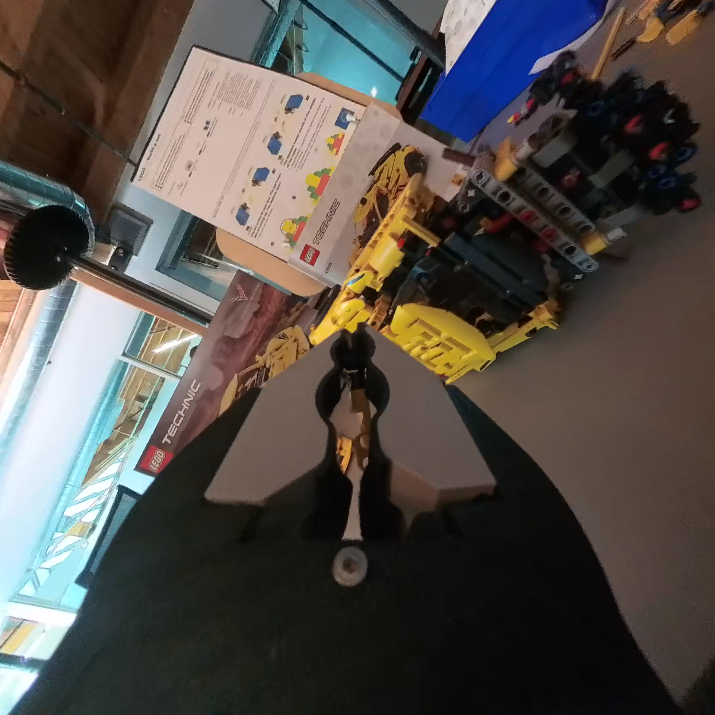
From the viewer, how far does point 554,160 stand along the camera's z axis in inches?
4.96

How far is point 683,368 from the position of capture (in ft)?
0.399

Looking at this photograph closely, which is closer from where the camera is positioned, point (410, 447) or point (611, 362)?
point (410, 447)

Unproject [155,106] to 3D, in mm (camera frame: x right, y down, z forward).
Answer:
(-2178, -2708, 3234)

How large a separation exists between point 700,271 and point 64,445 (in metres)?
5.246

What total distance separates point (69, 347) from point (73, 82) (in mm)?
2578

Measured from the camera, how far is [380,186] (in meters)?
0.460

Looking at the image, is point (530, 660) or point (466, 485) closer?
point (530, 660)

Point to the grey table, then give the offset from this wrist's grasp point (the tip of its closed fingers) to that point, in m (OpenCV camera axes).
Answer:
(580, 425), offset (0.110, 0.048, -0.005)

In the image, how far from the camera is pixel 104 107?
305.7 centimetres

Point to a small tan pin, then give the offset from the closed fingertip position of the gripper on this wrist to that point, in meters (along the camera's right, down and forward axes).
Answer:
(359,402), offset (0.001, 0.033, -0.031)

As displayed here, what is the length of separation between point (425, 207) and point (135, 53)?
184.94 inches

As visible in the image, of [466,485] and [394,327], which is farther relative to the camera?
[394,327]

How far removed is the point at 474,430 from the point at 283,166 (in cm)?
58.3

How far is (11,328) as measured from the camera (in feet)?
10.826

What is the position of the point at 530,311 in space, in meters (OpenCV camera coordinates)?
(0.103, -0.028, 0.178)

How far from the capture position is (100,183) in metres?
3.162

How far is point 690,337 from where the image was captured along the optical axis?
0.408 ft

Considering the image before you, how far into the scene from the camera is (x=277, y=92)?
51.9cm

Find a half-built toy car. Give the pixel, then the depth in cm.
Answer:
[437, 278], 18.2 cm
